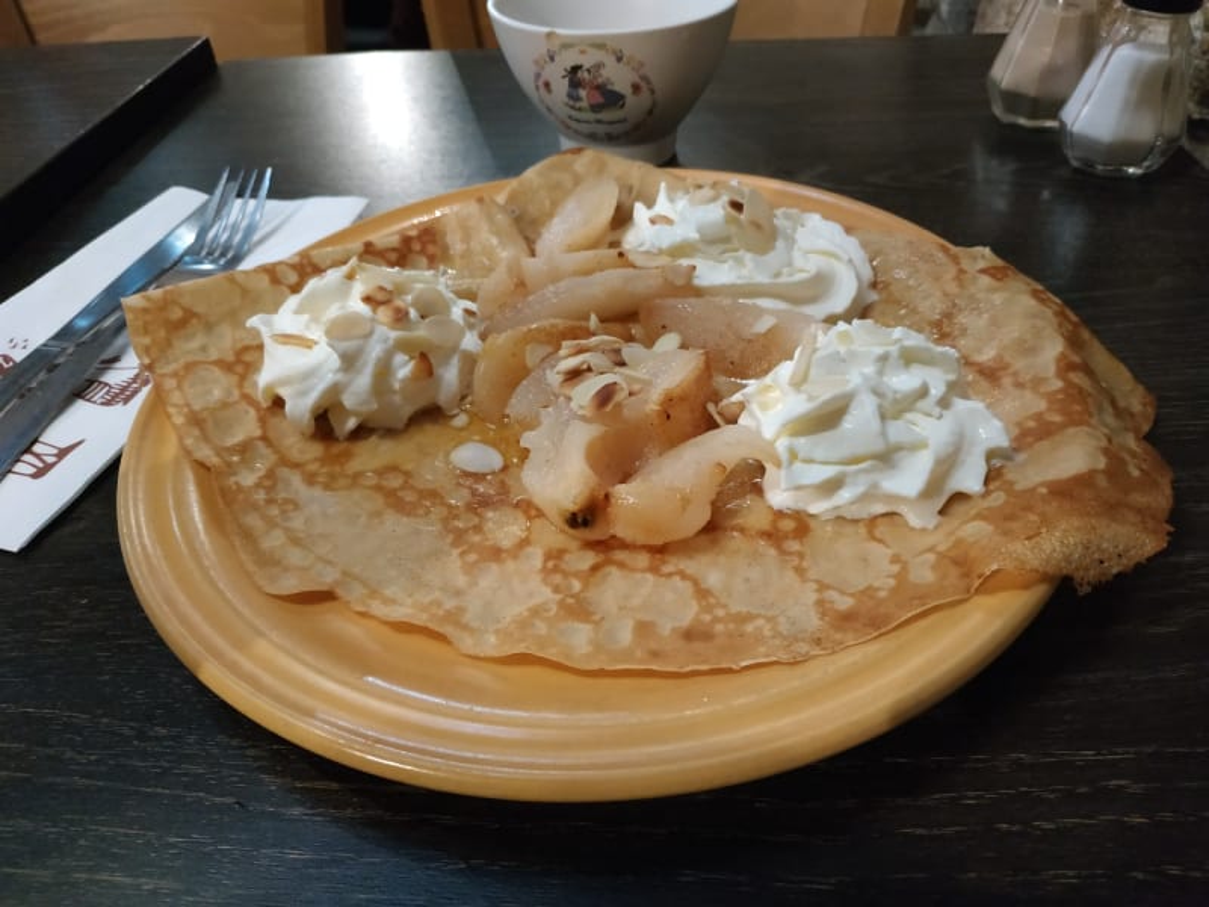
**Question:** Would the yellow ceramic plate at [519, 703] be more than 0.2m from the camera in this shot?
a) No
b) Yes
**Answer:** b

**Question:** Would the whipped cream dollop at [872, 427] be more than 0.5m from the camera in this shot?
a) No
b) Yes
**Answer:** a

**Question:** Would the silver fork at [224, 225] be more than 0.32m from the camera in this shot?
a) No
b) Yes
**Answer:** b

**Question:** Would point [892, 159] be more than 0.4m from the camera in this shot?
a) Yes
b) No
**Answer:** a

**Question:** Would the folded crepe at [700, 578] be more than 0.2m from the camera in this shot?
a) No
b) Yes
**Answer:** b

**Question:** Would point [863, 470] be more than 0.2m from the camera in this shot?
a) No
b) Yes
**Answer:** b

